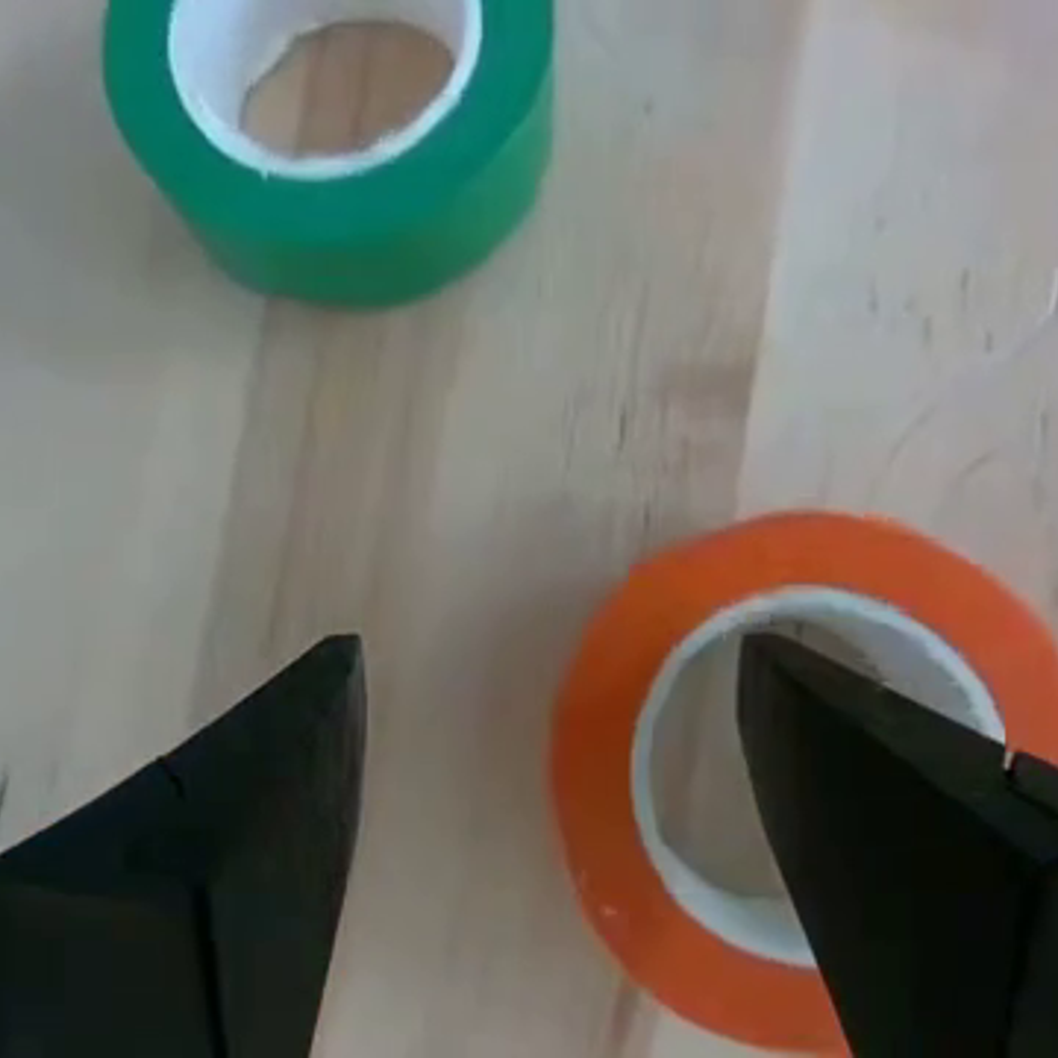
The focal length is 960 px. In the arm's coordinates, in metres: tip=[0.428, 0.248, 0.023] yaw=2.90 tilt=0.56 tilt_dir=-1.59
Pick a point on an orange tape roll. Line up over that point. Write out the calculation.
Orange tape roll: pixel (615, 753)
Spot straight below the gripper: (579, 694)
Gap right in the picture ≈ 0.005 m
Gap up in the picture ≈ -0.007 m
Picture right, in the arm's axes = (cos(yaw), sin(yaw)) = (cos(2.90), sin(2.90)) = (-0.971, 0.239)
Picture up, in the arm's axes = (-sin(yaw), cos(yaw)) = (-0.239, -0.971)
Move = gap right * picture right + gap up * picture up = 0.005 * (-0.971, 0.239) + (-0.007) * (-0.239, -0.971) = (-0.003, 0.008) m
Target = tip + move = (0.428, 0.248) + (-0.003, 0.008) = (0.425, 0.256) m
Distance to move = sqrt((-0.003)^2 + 0.008^2) = 0.009 m
Lined up before the move (within 0.02 m)? 0.009 < 0.02, so yes
